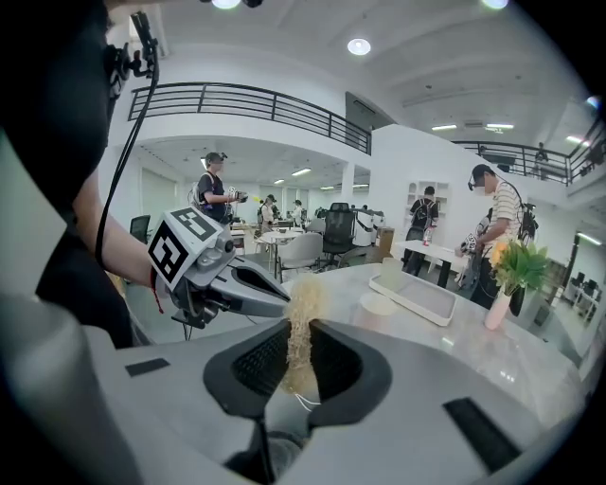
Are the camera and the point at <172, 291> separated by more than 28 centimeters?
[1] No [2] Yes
1
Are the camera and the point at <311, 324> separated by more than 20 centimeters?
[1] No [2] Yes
1
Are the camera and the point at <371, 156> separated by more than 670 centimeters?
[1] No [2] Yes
1
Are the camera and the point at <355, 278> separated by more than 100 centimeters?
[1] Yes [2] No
2
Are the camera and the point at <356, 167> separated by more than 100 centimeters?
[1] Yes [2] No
1
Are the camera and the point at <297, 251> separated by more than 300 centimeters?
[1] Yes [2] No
2
